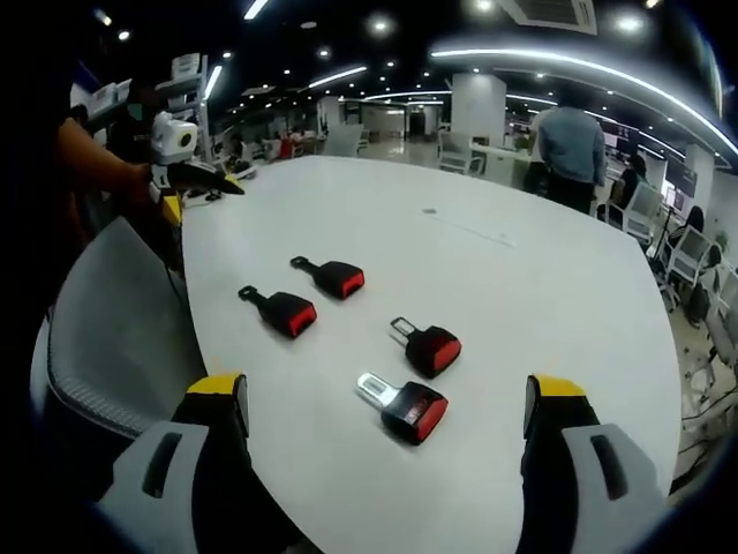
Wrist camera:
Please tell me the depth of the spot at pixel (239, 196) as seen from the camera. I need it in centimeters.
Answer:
Around 93.6 centimeters
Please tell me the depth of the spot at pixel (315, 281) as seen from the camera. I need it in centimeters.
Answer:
Around 36.7 centimeters
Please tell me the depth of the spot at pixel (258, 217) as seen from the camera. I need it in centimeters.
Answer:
Around 66.9 centimeters
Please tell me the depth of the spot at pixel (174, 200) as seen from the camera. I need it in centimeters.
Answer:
Around 23.7 centimeters
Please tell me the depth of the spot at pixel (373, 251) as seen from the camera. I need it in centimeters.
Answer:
Around 47.3 centimeters
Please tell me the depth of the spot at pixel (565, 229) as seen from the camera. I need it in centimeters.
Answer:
Around 59.9 centimeters
